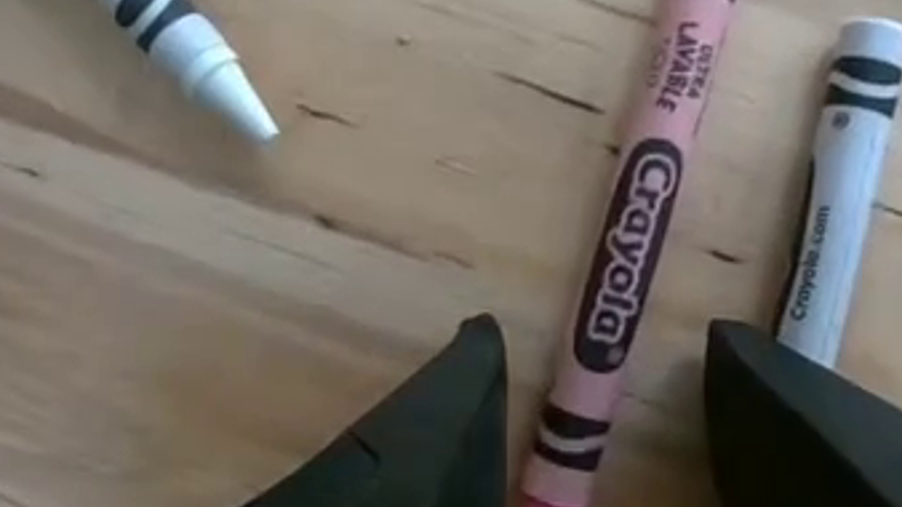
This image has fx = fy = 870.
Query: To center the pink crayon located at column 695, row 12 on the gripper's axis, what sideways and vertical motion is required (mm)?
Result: right: 10 mm / up: 40 mm
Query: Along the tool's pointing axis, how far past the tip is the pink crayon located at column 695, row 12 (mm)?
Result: 18 mm
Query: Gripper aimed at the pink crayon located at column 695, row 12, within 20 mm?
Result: no
